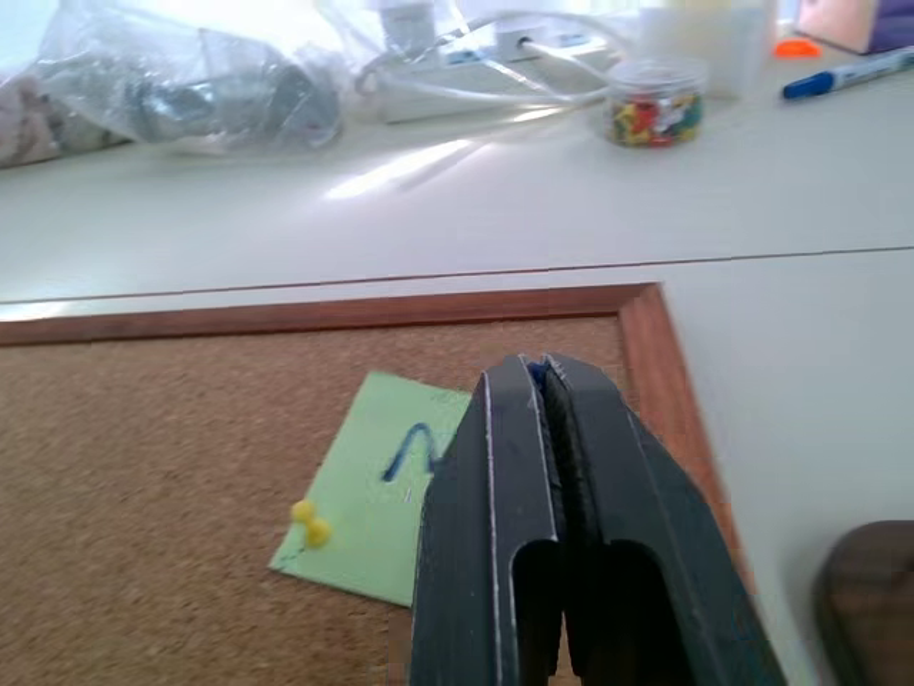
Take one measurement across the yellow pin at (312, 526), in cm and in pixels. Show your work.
Physical span ≈ 1.4 cm
Edge pixels: (298, 501), (323, 545)
Span in pixels = √((323 − 298)² + (545 − 501)²) = 51 px
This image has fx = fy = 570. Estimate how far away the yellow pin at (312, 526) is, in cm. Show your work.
Distance = focal length × physical span / span in pixels = 570 × 1.4 / 51 = 15.6 cm
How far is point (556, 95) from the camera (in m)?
0.414
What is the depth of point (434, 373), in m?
0.201
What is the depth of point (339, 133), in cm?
44.2
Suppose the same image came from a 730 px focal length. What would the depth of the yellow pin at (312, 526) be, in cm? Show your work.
Distance = focal length × physical span / span in pixels = 730 × 1.4 / 51 = 20.0 cm
